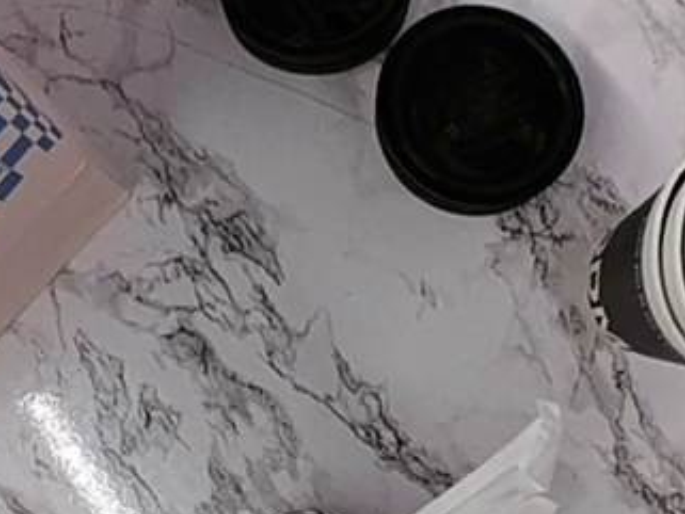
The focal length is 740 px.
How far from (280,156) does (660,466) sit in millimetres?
239

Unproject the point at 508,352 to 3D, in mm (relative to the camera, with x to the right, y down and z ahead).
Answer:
(77, 45, 335)

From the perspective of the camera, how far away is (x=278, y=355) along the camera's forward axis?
0.33 metres

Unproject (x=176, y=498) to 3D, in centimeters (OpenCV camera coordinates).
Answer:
(-7.7, 11.2, 32.4)

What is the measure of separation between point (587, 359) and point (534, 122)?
115mm

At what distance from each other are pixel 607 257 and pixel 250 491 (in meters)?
0.19

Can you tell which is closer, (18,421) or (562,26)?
(18,421)

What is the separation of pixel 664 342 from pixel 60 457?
27.1cm

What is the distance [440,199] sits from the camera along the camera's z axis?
303 millimetres

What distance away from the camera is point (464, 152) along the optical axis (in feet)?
1.02

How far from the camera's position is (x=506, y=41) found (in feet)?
1.01

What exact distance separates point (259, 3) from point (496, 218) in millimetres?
151

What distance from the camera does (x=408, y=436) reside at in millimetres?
329

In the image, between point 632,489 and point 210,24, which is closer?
point 632,489

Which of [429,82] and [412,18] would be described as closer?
[429,82]

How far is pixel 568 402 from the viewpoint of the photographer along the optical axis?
33.2 cm

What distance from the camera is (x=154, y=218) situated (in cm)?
34.2

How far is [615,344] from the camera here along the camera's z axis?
1.100 ft

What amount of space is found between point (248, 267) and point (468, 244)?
10.3 cm

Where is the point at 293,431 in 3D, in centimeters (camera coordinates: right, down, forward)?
(-2.2, 8.0, 32.9)

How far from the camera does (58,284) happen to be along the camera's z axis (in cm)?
33.7
